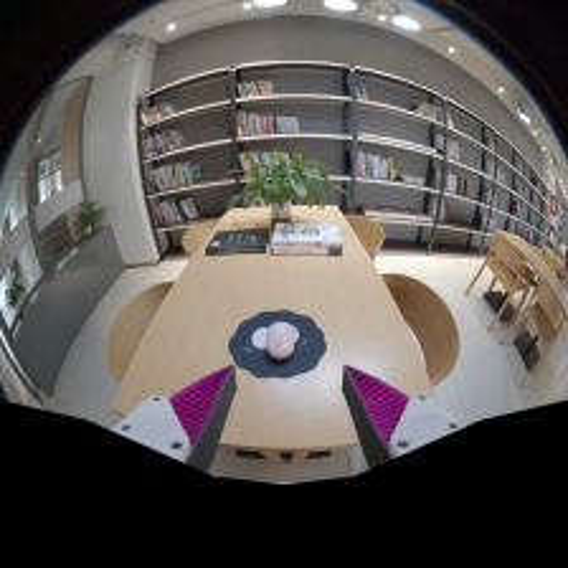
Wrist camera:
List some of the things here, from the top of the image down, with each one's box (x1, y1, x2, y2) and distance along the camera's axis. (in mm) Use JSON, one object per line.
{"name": "white book", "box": [284, 117, 299, 134], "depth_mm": 1786}
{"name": "green potted plant", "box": [226, 150, 345, 223], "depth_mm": 843}
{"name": "wooden table", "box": [114, 205, 434, 462], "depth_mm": 628}
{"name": "wooden chair", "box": [345, 216, 385, 259], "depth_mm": 1172}
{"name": "wooden chair", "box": [183, 218, 218, 256], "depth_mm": 1162}
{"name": "white book", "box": [271, 223, 342, 248], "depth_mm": 864}
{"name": "black book", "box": [205, 228, 269, 256], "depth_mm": 892}
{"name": "wooden chair", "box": [383, 274, 459, 385], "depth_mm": 650}
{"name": "wooden chair", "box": [106, 281, 172, 380], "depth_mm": 620}
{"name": "black scalloped placemat", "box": [228, 309, 327, 378], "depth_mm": 479}
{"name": "pink computer mouse", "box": [266, 322, 294, 360], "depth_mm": 463}

